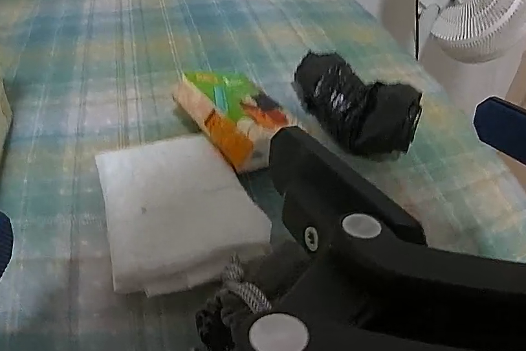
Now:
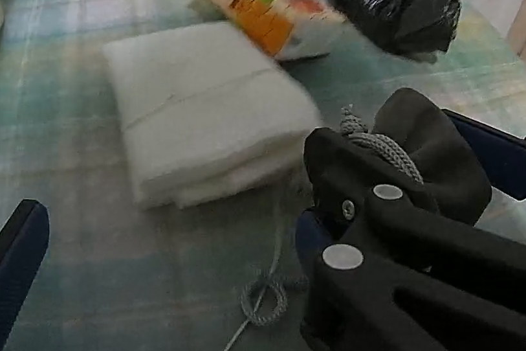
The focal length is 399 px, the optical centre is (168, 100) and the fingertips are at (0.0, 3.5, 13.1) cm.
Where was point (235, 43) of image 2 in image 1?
[204, 158]
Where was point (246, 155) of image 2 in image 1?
[201, 259]
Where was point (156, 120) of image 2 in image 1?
[134, 224]
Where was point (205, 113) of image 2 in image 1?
[171, 223]
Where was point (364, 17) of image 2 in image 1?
[331, 120]
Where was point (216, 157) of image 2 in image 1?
[177, 259]
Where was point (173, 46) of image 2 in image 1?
[153, 158]
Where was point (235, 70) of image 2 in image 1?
[199, 185]
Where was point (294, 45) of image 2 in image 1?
[256, 158]
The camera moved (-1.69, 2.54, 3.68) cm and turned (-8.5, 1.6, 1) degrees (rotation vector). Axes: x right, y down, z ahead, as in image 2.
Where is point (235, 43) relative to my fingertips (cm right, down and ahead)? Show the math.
In image 1: (204, 158)
Lens distortion: small
With the camera's turn undone = (204, 158) rotated by (8.5, -1.6, -1) degrees = (193, 98)
Parallax in y = 98 - 43 = 55 px
Pixels from centre = 98 - 100 = -2 px
Depth = (focal length · move down - pixels from centre · move ahead) / parallax = (399 · 2.54 - (-2) · 3.68) / 55 = (1013.46 - (-7.36)) / 55 = 1020.82 / 55 = 18.6 cm
Right of the camera = (x - centre x) · depth / focal length = (235 - 168) · 18.6 / 399 = 3.1 cm
Down from the camera = (y - centre y) · depth / focal length = (43 - 100) · 18.6 / 399 = -2.7 cm
Offset = (right, down, depth) - fingertips = (3.1, -2.7, 18.6) - (0.0, 3.5, 13.1) = (3.1, -6.2, 5.5) cm
Is that point where the fingertips would close? no
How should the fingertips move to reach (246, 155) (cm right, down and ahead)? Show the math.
In image 1: (201, 259)
Lens distortion: small
With the camera's turn undone = (201, 259) rotated by (8.5, -1.6, -1) degrees = (191, 193)
Parallax in x = 191 - 246 = -55 px
Pixels from centre = 191 - 168 = 23 px
Depth = (focal length · move right - pixels from centre · move ahead) / parallax = (399 · (-1.69) - 23 · 3.68) / (-55) = (-674.31 - 84.64) / (-55) = -758.95 / (-55) = 13.8 cm
Right of the camera = (x - centre x) · depth / focal length = (246 - 168) · 13.8 / 399 = 2.7 cm
Down from the camera = (y - centre y) · depth / focal length = (155 - 100) · 13.8 / 399 = 1.9 cm
Offset = (right, down, depth) - fingertips = (2.7, 1.9, 13.8) - (0.0, 3.5, 13.1) = (2.7, -1.6, 0.7) cm
Is that point where the fingertips would close? maybe
